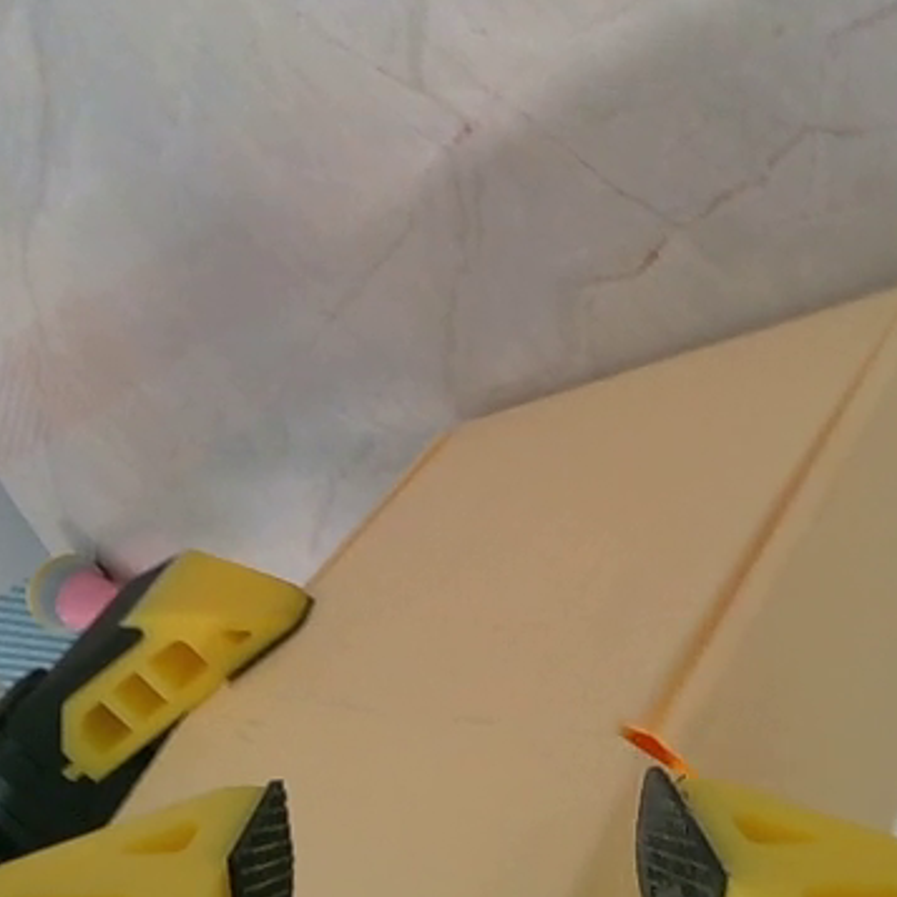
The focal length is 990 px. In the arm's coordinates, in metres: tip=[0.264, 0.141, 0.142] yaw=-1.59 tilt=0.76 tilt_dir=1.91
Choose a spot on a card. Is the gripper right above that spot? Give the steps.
Card: pixel (659, 611)
Going straight down, the gripper lands at: (875, 392)
Error right in the picture ≈ -0.007 m
Error up in the picture ≈ -0.016 m
Picture right, in the arm's axes = (cos(yaw), sin(yaw)) = (cos(-1.59), sin(-1.59)) = (-0.019, -1.000)
Picture up, in the arm's axes = (-sin(yaw), cos(yaw)) = (1.000, -0.019)
Move = error right · picture right + error up · picture up = -0.007 · (-0.019, -1.000) + (-0.016) · (1.000, -0.019) = (-0.016, 0.007) m
Goal = tip + move = (0.264, 0.141) + (-0.016, 0.007) = (0.248, 0.148) m
Distance to move = √((-0.016)² + 0.007²) = 0.017 m
Lined up (within 0.02 m)? 0.017 < 0.02, so yes
